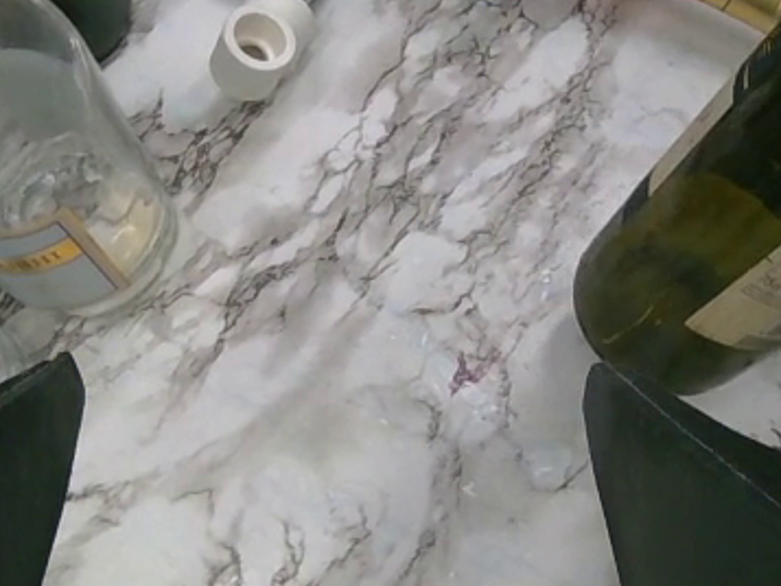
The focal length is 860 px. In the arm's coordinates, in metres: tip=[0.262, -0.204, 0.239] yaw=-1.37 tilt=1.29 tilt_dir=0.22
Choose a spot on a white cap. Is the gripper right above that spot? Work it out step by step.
White cap: at (267, 33)
Going straight down, the gripper lands at: (392, 539)
Error right in the picture ≈ -0.054 m
Error up in the picture ≈ 0.220 m
Picture right, in the arm's axes = (cos(yaw), sin(yaw)) = (cos(-1.37), sin(-1.37)) = (0.199, -0.980)
Picture up, in the arm's axes = (-sin(yaw), cos(yaw)) = (0.980, 0.199)
Move = error right × picture right + error up × picture up = -0.054 × (0.199, -0.980) + 0.220 × (0.980, 0.199) = (0.205, 0.097) m
Goal = tip + move = (0.262, -0.204) + (0.205, 0.097) = (0.467, -0.107) m
Length of the move = √(0.205² + 0.097²) = 0.227 m
Lined up (within 0.02 m)? 0.227 ≥ 0.02, so no
